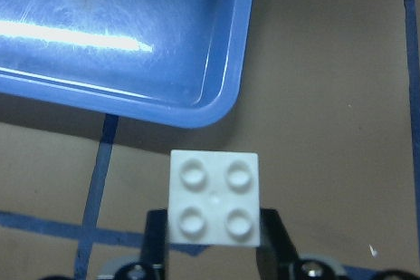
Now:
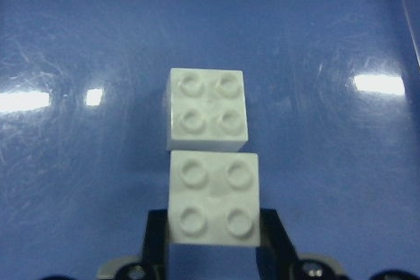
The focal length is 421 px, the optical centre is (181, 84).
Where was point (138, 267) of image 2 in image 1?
on the gripper
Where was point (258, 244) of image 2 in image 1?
on the gripper
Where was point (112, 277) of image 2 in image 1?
on the gripper
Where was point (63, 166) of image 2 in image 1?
out of view
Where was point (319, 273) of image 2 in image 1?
on the gripper
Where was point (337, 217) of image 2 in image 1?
out of view
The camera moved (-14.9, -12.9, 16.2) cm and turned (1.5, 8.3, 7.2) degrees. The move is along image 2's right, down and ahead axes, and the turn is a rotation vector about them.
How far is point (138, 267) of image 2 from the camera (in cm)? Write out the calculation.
Same point in image 1: it moves with the camera, so can't triangulate
Depth ≈ 11.4 cm
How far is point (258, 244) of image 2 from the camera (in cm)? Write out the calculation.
Same point in image 1: it moves with the camera, so can't triangulate
Depth ≈ 14.1 cm
